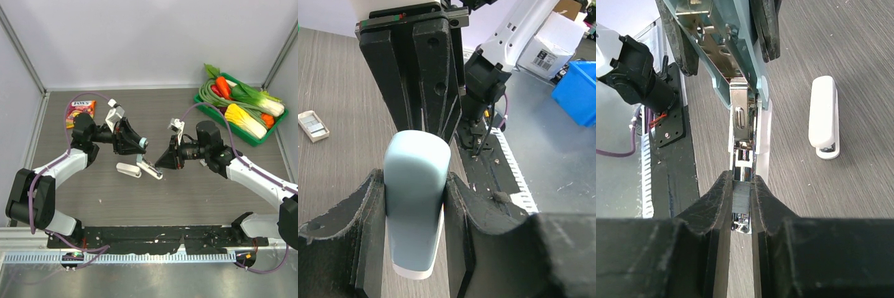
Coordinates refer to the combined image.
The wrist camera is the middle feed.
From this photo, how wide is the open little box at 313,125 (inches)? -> 1.3 in
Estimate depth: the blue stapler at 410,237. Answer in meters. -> 0.146 m
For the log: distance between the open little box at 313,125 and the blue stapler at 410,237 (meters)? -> 0.361 m
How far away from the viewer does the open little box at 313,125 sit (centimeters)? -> 45.0 cm
